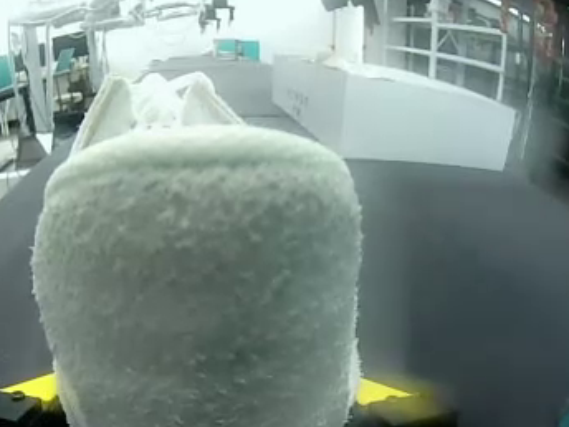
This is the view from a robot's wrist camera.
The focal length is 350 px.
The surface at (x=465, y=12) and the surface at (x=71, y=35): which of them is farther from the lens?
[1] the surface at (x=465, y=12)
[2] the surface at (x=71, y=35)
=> [1]
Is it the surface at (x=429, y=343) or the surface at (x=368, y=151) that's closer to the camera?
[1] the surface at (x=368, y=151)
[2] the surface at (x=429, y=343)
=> [2]
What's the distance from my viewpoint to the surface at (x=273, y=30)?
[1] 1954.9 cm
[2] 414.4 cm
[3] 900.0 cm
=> [2]
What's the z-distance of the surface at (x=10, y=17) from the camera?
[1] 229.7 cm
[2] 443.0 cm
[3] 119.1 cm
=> [3]
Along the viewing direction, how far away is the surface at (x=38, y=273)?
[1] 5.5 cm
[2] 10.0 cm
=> [1]
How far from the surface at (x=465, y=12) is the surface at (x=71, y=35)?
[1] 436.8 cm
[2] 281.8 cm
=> [1]
